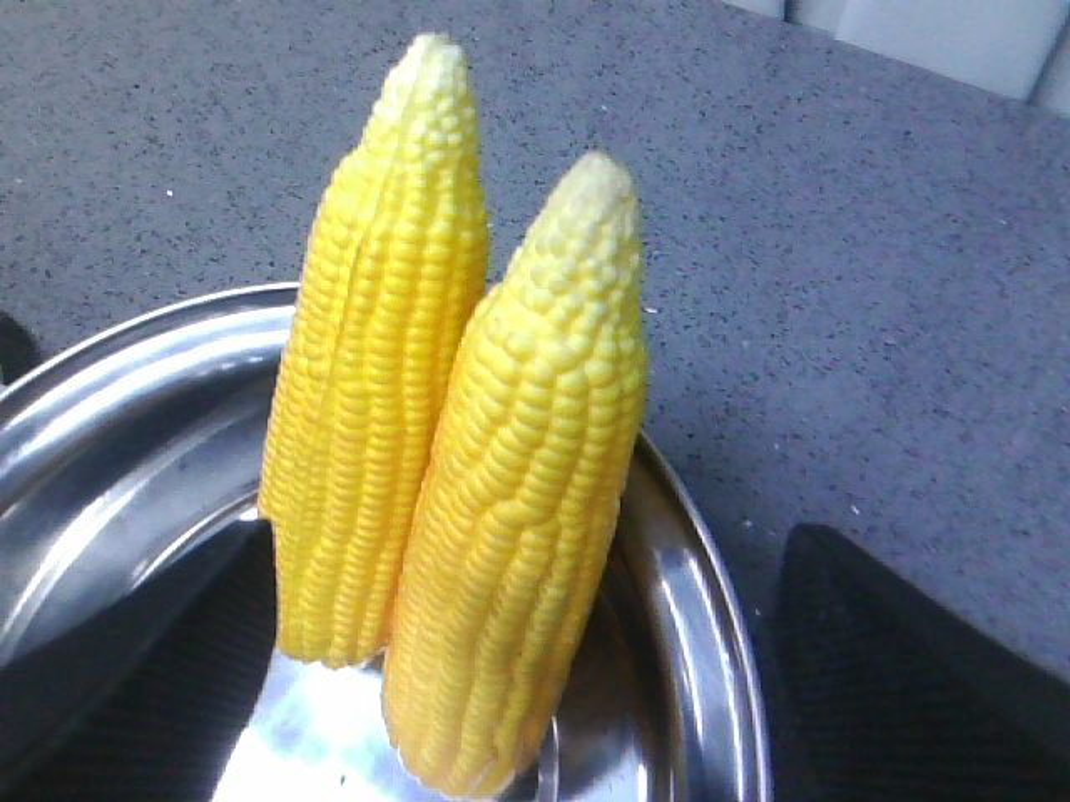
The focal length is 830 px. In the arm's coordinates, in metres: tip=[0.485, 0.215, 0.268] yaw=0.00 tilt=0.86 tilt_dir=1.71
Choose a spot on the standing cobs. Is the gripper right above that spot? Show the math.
Standing cobs: pixel (519, 502)
Where the gripper would land: (604, 701)
Error right in the picture ≈ -0.010 m
Error up in the picture ≈ 0.028 m
Picture right, in the arm's axes = (cos(yaw), sin(yaw)) = (cos(0.00), sin(0.00)) = (1.000, 0.000)
Picture up, in the arm's axes = (-sin(yaw), cos(yaw)) = (0.000, 1.000)
Move = error right · picture right + error up · picture up = -0.010 · (1.000, 0.000) + 0.028 · (0.000, 1.000) = (-0.010, 0.028) m
New position = tip + move = (0.485, 0.215) + (-0.010, 0.028) = (0.475, 0.243) m
Distance to move = √((-0.010)² + 0.028²) = 0.030 m
Lined up (within 0.02 m)? 0.030 ≥ 0.02, so no
